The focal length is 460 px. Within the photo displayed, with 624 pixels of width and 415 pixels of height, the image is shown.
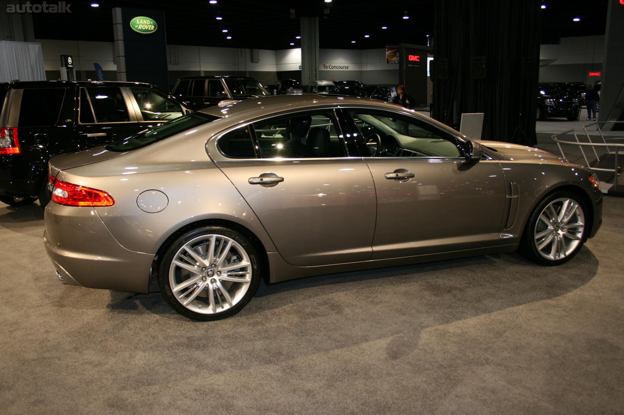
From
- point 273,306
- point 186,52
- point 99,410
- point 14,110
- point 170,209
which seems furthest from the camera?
point 186,52

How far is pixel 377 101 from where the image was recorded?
3768mm

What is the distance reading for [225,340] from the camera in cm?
300

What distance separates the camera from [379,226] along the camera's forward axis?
11.4 feet

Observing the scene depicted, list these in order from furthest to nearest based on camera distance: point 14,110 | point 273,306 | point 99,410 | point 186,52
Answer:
point 186,52
point 14,110
point 273,306
point 99,410

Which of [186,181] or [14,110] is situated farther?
[14,110]

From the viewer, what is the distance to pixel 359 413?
2.29m

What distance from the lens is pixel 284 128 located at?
3.47m

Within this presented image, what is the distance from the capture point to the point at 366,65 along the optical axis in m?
45.7

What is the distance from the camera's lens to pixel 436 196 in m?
3.57

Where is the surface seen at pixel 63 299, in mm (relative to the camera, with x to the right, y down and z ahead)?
(-1970, 728, 3650)

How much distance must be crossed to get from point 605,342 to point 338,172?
6.71ft

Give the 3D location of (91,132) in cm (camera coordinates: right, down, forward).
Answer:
(-281, -95, 585)

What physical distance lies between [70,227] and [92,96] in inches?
143

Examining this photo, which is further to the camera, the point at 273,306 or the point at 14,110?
the point at 14,110

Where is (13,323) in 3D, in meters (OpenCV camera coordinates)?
(-2.11, 0.82, 3.25)

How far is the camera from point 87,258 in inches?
117

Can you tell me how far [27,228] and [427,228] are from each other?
4751 millimetres

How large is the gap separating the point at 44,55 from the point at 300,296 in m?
35.4

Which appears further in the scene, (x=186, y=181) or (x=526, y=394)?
(x=186, y=181)

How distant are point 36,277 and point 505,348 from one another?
3.86 metres

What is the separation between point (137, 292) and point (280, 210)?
113 cm

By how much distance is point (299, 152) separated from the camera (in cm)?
338
